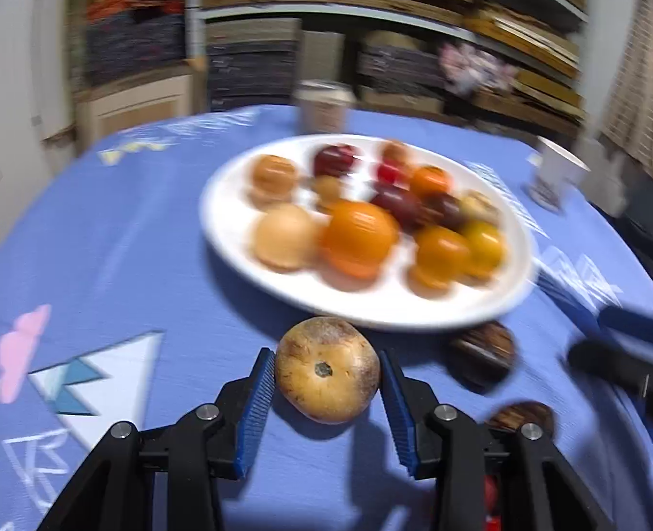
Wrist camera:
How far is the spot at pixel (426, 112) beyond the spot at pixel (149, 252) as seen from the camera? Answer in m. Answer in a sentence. Measured from the camera, the spot at pixel (426, 112) sits behind the spot at pixel (149, 252) by 0.954 m.
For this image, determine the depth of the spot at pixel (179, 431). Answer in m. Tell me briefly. The spot at pixel (179, 431) sits 0.063 m from the camera.
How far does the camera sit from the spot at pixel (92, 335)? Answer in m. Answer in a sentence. The picture puts the spot at pixel (92, 335) at a depth of 0.143 m.
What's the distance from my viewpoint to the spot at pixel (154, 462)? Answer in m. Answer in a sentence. Along the camera's viewing axis, the spot at pixel (154, 462) is 0.057 m out.
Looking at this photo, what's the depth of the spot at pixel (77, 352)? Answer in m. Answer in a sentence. In this image, the depth of the spot at pixel (77, 352) is roughly 0.132 m.
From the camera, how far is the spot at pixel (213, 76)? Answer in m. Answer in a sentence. The spot at pixel (213, 76) is at a depth of 1.012 m.
